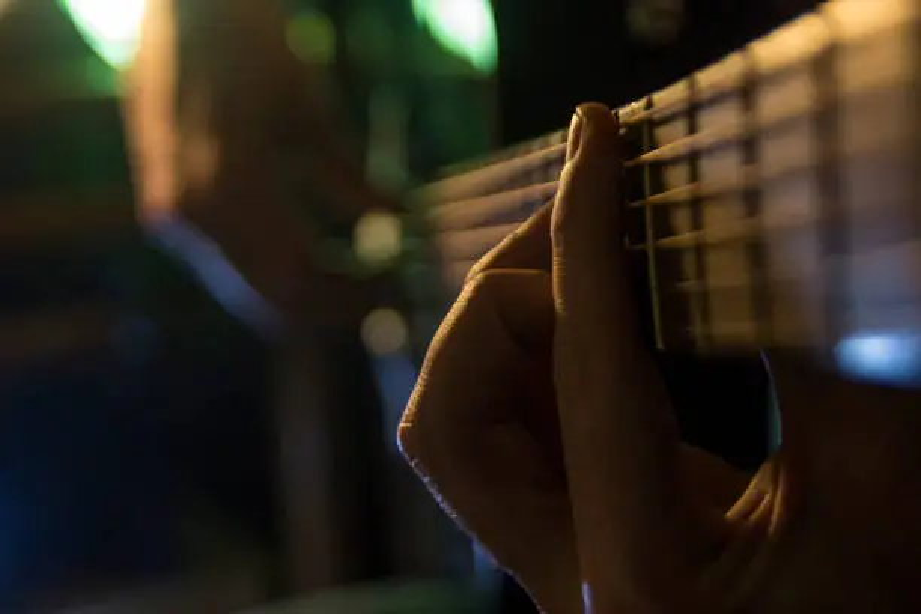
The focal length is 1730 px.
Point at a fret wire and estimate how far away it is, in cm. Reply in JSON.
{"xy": [831, 188], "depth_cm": 25.9}
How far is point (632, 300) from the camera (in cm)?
31.3
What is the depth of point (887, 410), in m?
0.289
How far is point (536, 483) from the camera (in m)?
0.345
